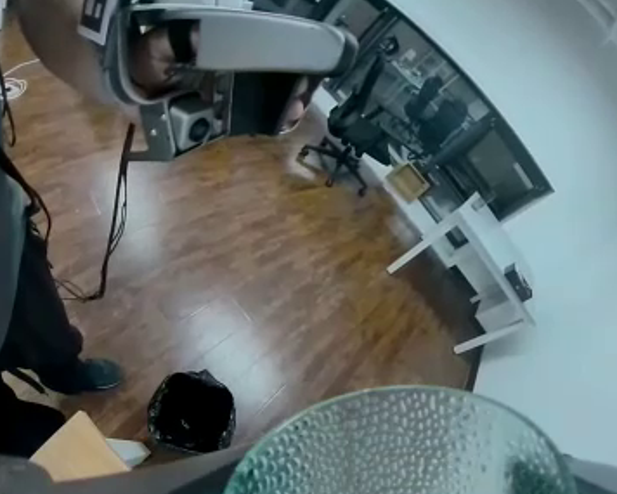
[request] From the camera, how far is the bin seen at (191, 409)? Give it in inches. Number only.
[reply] 35.7
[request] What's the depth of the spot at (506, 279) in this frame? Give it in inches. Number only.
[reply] 55.7
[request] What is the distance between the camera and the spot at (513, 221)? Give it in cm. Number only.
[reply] 213.5
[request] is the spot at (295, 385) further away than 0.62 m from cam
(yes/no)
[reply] yes
